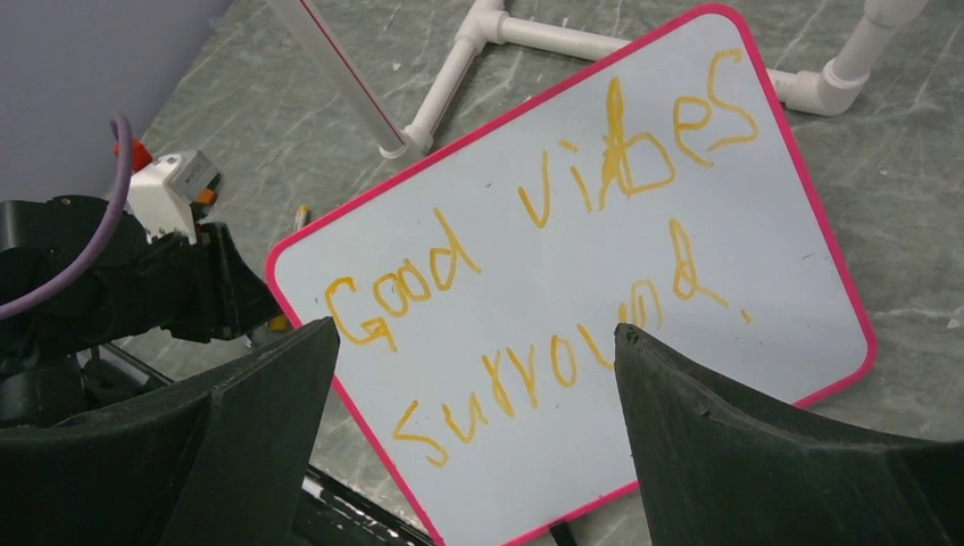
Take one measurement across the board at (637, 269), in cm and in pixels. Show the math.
Real size ≈ 34.6 cm
Endpoints: (360, 422), (807, 176)
Size in pixels = sqrt((807 - 360)^2 + (422 - 176)^2) = 510 px
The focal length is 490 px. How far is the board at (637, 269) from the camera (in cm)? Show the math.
Distance from the camera = focal length * real size / size in pixels = 490 * 34.6 / 510 = 33.2 cm
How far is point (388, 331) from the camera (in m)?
0.34
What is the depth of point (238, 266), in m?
0.42
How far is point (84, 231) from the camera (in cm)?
29.8
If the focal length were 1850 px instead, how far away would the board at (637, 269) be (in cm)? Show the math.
Distance from the camera = focal length * real size / size in pixels = 1850 * 34.6 / 510 = 125.5 cm
